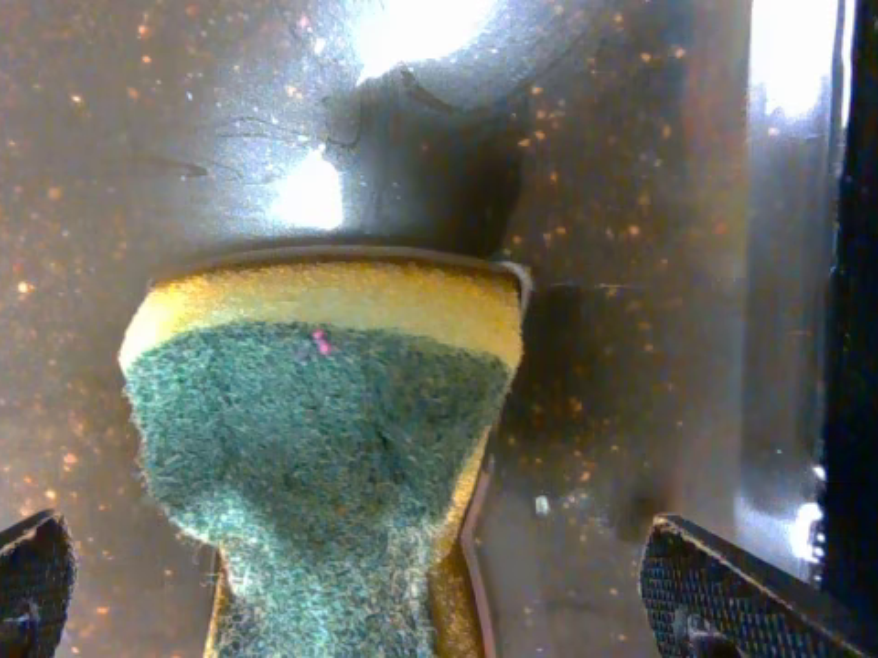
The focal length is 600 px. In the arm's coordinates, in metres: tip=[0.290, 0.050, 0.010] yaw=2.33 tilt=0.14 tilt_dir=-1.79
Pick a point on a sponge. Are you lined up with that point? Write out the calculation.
Sponge: pixel (321, 371)
Spot straight below the gripper: (353, 544)
Gap right in the picture ≈ -0.004 m
Gap up in the picture ≈ 0.030 m
Picture right, in the arm's axes = (cos(yaw), sin(yaw)) = (cos(2.33), sin(2.33)) = (-0.688, 0.725)
Picture up, in the arm's axes = (-sin(yaw), cos(yaw)) = (-0.725, -0.688)
Move = gap right × picture right + gap up × picture up = -0.004 × (-0.688, 0.725) + 0.030 × (-0.725, -0.688) = (-0.019, -0.024) m
New position = tip + move = (0.290, 0.050) + (-0.019, -0.024) = (0.271, 0.026) m
Length of the move = √((-0.019)² + (-0.024)²) = 0.031 m
Lined up (within 0.02 m)? 0.031 ≥ 0.02, so no
